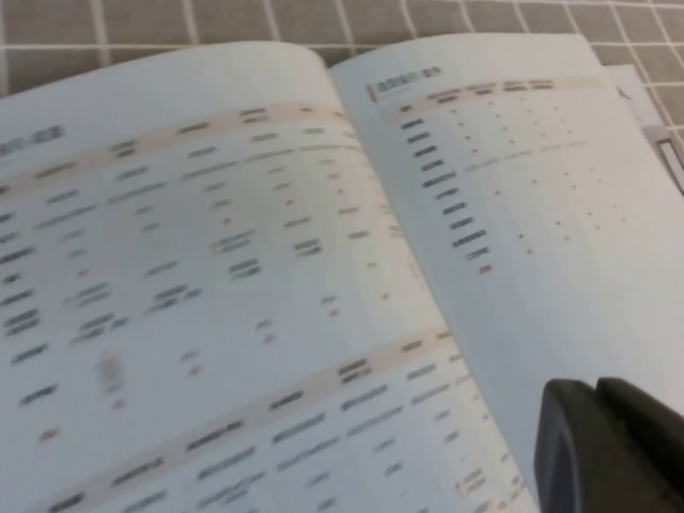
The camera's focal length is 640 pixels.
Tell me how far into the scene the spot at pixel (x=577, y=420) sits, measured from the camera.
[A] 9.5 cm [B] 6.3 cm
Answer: [A]
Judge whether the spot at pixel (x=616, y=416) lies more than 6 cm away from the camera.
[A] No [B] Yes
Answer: [B]
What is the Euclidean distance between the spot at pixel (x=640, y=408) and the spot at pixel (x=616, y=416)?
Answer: 0.5 cm
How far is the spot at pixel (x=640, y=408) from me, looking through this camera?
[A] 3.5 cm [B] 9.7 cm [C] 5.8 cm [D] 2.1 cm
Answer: [B]
